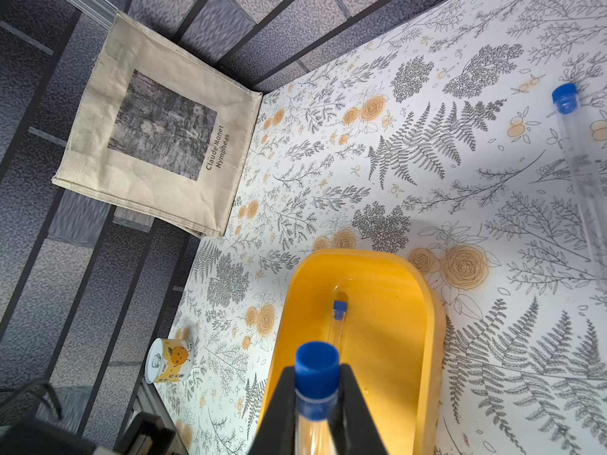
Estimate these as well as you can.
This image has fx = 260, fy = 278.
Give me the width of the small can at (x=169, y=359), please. My estimate is 86 millimeters.
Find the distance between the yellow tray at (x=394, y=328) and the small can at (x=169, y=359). roughly 437 millimeters
